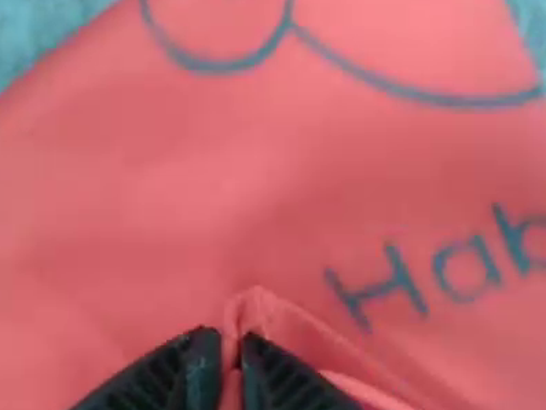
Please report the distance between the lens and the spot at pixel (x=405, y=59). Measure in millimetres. 112
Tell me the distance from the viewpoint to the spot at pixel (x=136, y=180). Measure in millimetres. 114
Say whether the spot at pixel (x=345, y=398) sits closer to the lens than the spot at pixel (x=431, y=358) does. yes
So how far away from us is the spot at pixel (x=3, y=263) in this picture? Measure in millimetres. 116
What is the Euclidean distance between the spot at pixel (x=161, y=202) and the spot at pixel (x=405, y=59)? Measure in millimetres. 51
